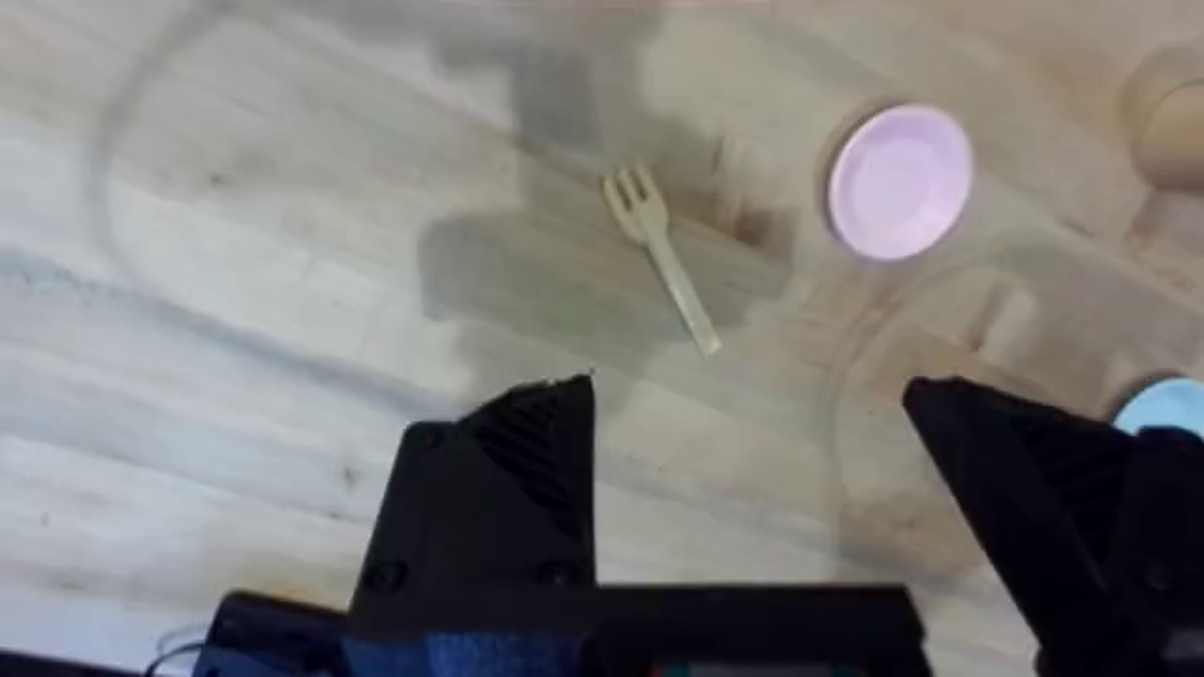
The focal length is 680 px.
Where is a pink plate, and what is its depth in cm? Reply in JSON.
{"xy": [902, 181], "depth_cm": 36.0}
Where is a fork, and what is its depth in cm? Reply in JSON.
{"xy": [663, 254], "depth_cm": 35.3}
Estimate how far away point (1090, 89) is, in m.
0.369
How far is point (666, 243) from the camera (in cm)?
35.1
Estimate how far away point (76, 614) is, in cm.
36.2
